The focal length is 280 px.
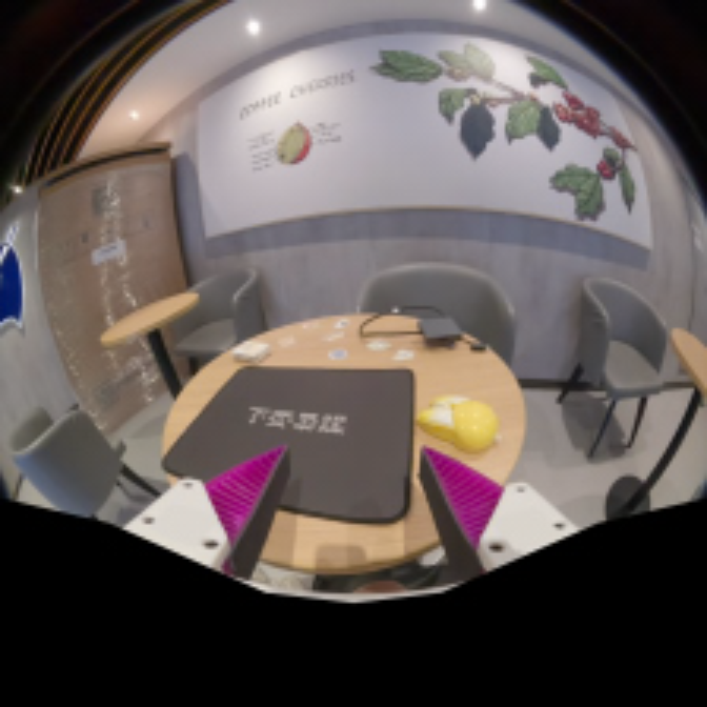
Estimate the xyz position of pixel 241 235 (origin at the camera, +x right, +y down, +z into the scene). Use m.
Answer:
(-0.741, -0.773, 1.597)

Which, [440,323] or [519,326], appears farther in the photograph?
[519,326]

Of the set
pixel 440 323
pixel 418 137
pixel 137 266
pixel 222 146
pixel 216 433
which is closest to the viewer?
pixel 216 433

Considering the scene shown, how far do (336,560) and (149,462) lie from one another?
170.3cm

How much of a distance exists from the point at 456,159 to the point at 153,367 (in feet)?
7.97

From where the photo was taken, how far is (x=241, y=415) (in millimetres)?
354

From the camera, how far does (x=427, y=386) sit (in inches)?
15.32

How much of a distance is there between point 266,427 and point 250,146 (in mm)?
1671

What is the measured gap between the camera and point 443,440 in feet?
0.95

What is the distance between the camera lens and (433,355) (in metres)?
0.46

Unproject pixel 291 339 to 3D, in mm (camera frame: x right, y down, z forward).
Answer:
(-131, -28, 573)

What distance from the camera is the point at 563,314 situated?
1256mm

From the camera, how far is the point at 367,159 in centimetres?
114.0

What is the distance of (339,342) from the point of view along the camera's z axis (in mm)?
538

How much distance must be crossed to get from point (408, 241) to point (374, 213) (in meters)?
0.24

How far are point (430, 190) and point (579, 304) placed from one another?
1.07 metres

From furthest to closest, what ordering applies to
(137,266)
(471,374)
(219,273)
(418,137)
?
1. (219,273)
2. (137,266)
3. (418,137)
4. (471,374)

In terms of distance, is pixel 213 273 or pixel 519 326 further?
pixel 213 273

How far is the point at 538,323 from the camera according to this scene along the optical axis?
1347mm

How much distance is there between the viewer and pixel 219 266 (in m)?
1.78

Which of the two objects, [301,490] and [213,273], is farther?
[213,273]

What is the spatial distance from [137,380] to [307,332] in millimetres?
1860

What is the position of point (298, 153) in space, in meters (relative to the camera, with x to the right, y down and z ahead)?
(-0.305, -1.090, 1.194)
